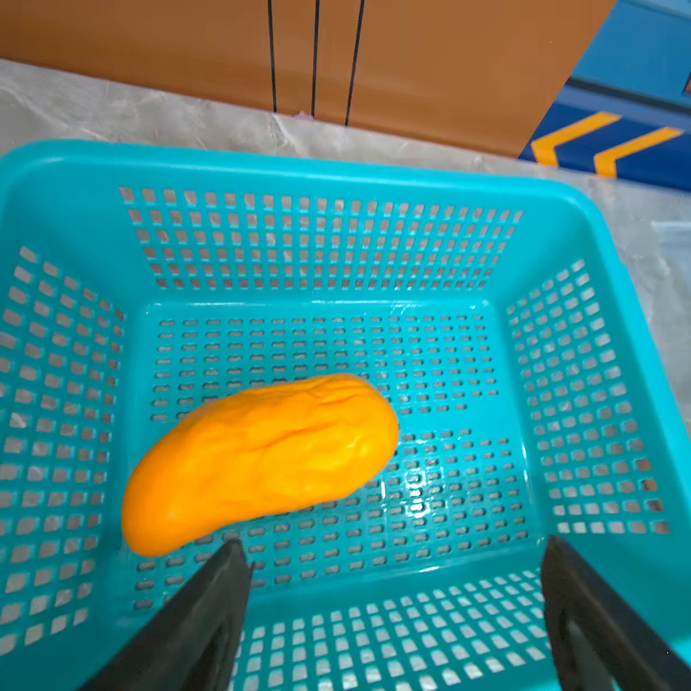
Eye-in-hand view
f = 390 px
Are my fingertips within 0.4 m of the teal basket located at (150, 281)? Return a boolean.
True
